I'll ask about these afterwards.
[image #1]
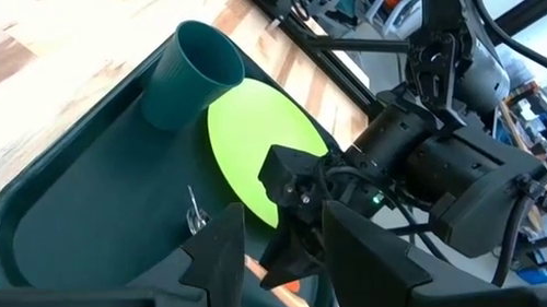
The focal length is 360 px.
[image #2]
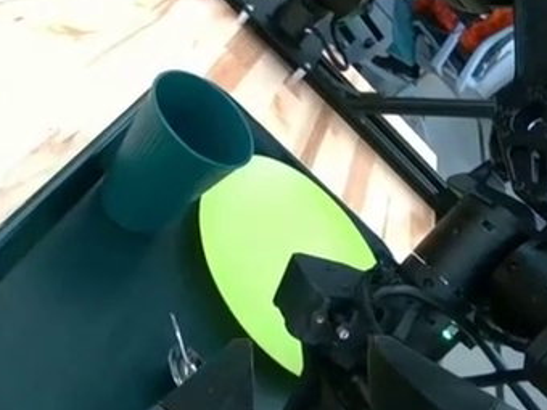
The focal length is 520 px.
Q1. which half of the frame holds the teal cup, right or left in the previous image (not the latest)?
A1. Left.

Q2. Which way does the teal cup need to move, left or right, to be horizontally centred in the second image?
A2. Right.

